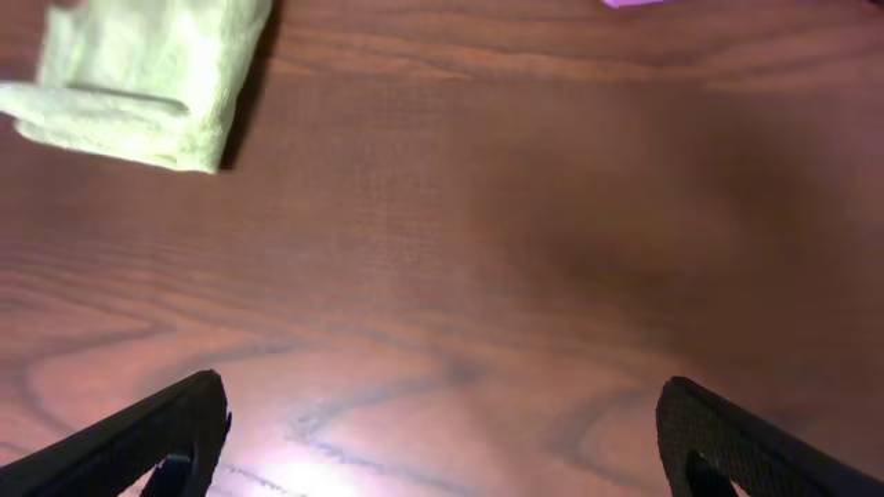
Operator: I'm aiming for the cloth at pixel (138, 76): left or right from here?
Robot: Confirmed: left.
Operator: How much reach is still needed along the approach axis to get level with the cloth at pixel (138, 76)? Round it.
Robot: I'd say 25cm.
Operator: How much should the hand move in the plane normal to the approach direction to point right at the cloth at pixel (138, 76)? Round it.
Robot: Move 20cm to the left and 5cm up.
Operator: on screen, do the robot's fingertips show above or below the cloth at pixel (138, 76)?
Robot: In the photo, the robot's fingertips are below the cloth at pixel (138, 76).
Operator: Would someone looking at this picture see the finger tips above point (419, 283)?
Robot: No.
